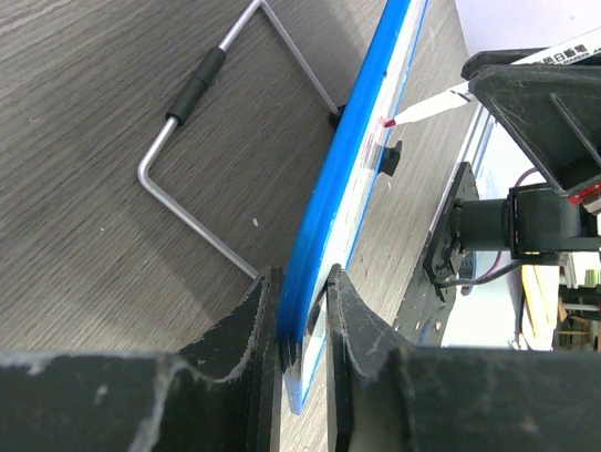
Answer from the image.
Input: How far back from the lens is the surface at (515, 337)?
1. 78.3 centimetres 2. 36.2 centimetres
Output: 1
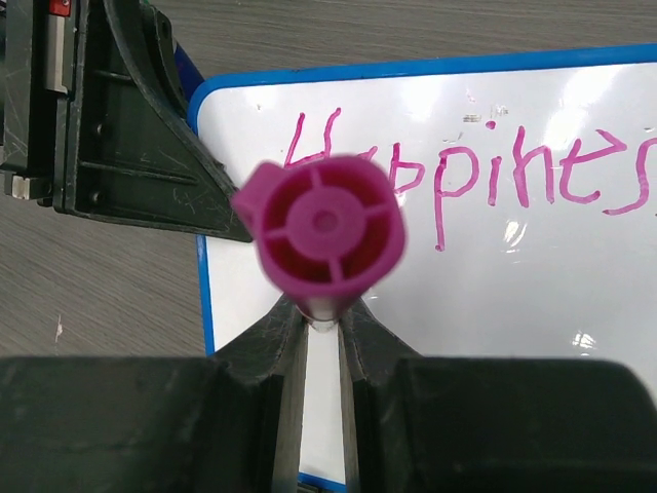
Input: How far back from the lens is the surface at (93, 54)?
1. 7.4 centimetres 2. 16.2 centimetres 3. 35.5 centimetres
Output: 2
